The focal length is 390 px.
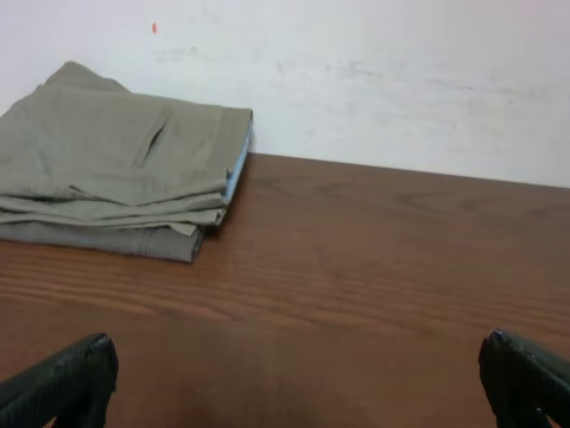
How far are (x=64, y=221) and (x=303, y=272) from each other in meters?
0.229

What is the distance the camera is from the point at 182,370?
27.5 centimetres

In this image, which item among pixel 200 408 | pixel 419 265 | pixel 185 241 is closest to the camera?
pixel 200 408

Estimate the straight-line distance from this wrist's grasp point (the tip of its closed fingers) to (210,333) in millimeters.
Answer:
226

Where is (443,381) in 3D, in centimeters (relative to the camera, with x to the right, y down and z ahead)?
(12.1, 12.7, 28.7)

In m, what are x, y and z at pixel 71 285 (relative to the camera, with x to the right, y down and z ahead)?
(-0.181, 0.061, 0.332)

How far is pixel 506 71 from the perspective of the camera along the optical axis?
519 millimetres

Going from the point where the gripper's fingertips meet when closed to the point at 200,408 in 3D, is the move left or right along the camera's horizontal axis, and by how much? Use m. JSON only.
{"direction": "left", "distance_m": 0.058}

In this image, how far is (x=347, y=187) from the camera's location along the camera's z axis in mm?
543

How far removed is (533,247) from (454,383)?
0.264 meters

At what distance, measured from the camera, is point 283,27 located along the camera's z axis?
1.659ft

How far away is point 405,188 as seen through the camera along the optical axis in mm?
563

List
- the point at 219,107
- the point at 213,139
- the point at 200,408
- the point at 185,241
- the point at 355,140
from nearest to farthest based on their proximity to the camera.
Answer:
the point at 200,408, the point at 185,241, the point at 213,139, the point at 219,107, the point at 355,140

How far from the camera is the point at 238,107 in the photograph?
568 millimetres

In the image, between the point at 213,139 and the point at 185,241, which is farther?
the point at 213,139

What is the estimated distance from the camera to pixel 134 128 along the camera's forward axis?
49.6 cm

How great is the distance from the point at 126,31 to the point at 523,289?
0.577 m

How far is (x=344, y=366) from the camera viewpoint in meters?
0.290

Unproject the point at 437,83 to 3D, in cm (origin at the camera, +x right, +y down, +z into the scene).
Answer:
(21.5, -18.3, 53.2)

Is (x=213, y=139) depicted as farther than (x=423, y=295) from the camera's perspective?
Yes

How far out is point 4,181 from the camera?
383 millimetres

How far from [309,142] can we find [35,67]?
15.95 inches

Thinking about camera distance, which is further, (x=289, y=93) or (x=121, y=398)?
(x=289, y=93)

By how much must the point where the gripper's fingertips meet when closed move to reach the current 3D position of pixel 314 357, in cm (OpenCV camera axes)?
(2.0, 7.6, 20.0)

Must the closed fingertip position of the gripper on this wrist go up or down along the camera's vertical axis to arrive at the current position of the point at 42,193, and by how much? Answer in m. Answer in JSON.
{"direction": "up", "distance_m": 0.054}

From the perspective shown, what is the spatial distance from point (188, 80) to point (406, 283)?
1.324ft

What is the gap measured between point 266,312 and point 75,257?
18.7cm
